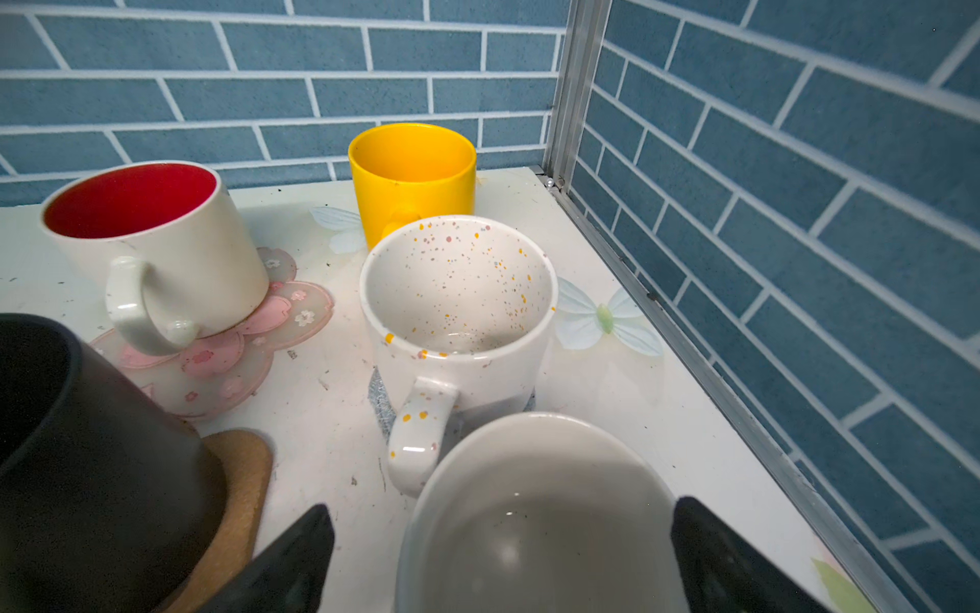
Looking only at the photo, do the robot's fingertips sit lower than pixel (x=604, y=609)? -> no
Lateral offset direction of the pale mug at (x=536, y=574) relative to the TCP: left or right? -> right
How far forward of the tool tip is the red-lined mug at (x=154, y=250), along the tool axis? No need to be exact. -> 12 cm
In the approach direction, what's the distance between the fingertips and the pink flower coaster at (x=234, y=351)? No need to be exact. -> 14 cm
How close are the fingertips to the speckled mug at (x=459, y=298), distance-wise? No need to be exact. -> 14 cm
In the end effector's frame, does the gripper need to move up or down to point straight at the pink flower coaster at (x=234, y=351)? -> down
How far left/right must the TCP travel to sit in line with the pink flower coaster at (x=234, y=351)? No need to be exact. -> 18 cm to the left
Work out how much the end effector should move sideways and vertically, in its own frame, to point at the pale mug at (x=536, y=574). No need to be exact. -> 2 cm to the right; 9 cm down
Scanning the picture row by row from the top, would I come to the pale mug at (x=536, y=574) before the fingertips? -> no
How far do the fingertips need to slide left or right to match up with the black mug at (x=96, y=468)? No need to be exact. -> 13 cm to the left
